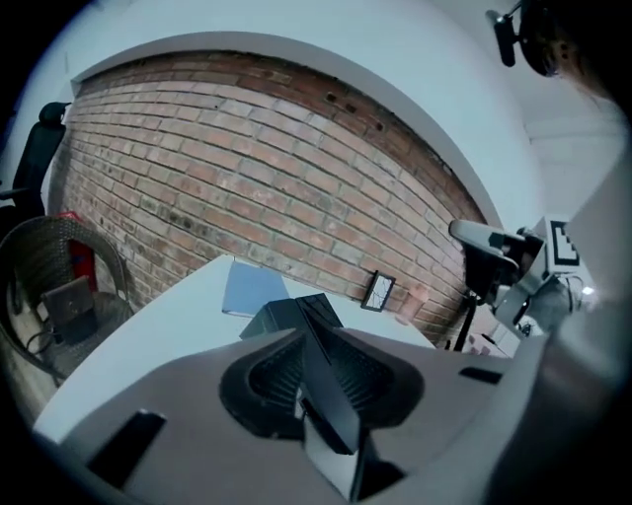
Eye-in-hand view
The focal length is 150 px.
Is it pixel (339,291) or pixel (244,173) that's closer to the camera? pixel (244,173)
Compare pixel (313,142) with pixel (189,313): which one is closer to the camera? pixel (189,313)
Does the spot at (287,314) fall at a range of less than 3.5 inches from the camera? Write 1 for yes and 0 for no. 0
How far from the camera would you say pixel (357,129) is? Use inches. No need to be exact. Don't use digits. sixteen inches
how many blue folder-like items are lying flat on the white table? there's just one.
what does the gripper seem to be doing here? handling a dark object at the table
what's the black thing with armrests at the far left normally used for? sitting on
